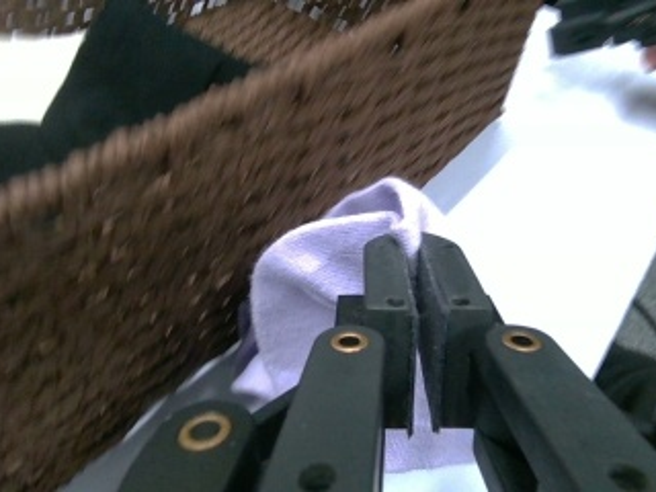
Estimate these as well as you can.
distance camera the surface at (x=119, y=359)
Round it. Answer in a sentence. From the viewpoint of this photo, the surface at (x=119, y=359) is 14 centimetres away.
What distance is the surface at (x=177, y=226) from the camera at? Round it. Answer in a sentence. The range from the camera to the surface at (x=177, y=226) is 13 centimetres.
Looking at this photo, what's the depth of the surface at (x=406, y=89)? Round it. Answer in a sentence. The distance between the lens and the surface at (x=406, y=89) is 19 centimetres.
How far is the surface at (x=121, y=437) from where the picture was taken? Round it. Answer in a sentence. The range from the camera to the surface at (x=121, y=437) is 17 centimetres.
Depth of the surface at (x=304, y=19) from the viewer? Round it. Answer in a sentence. Along the camera's viewing axis, the surface at (x=304, y=19) is 39 centimetres out.
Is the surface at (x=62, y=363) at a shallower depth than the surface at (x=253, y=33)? yes
